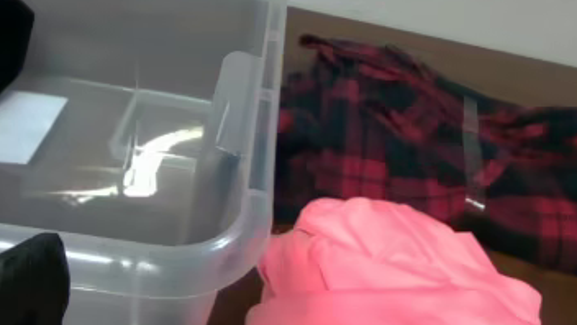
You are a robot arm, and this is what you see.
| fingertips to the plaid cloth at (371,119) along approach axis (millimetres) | 259 |
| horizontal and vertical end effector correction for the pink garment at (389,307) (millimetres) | 28 to the right and 126 down |
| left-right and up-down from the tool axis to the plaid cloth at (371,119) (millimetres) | 29 to the right and 106 down |
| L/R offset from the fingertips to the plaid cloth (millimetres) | 29 to the right |
